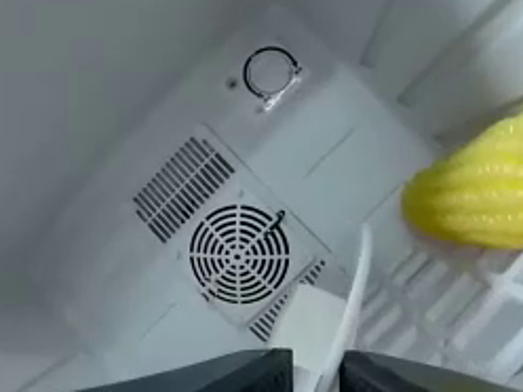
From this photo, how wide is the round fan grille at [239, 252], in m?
Somewhere near 0.08 metres.
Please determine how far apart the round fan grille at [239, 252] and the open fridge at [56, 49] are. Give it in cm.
Straight line: 18 centimetres.
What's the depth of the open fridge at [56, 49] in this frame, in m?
It's about 0.13 metres away.
